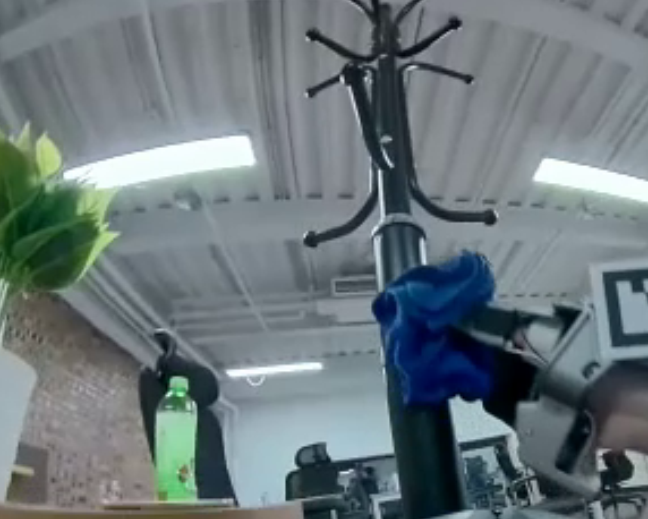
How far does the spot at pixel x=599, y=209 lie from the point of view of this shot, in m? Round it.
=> From the viewpoint of this photo, the spot at pixel x=599, y=209 is 2.6 m away.
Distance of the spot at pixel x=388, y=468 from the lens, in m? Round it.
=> The spot at pixel x=388, y=468 sits 4.4 m from the camera.
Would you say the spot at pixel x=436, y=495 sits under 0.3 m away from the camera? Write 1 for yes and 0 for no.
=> 1
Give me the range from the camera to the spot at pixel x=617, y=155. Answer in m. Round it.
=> In camera coordinates, the spot at pixel x=617, y=155 has a depth of 2.2 m.
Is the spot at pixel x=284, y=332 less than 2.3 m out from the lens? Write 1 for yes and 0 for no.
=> 0
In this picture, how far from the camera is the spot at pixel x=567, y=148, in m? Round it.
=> The spot at pixel x=567, y=148 is at a depth of 2.2 m.
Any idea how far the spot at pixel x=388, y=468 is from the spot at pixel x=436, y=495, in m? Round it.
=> Measured point to point, the spot at pixel x=388, y=468 and the spot at pixel x=436, y=495 are 5.2 m apart.
